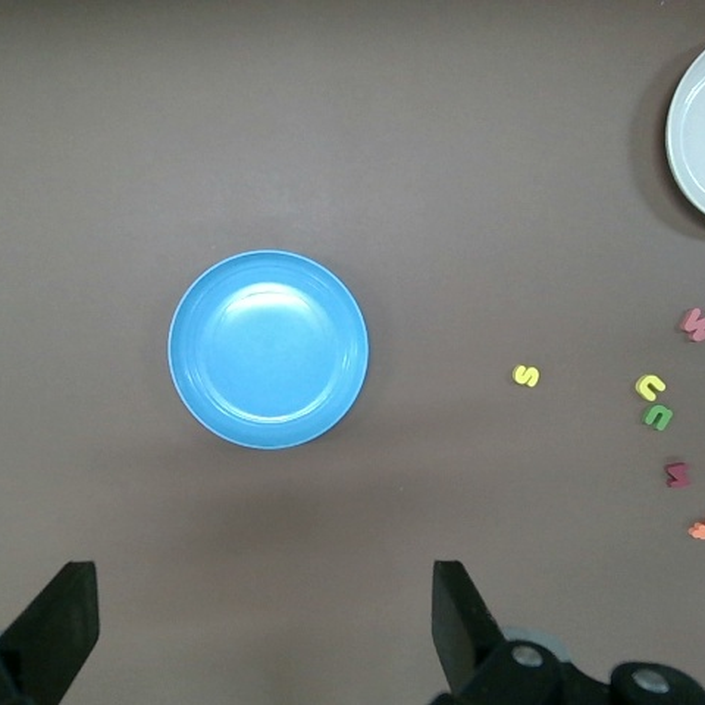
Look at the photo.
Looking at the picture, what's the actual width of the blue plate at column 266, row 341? Approx. 19.7 centimetres.
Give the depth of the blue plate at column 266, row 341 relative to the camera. Approx. 58.3 centimetres.
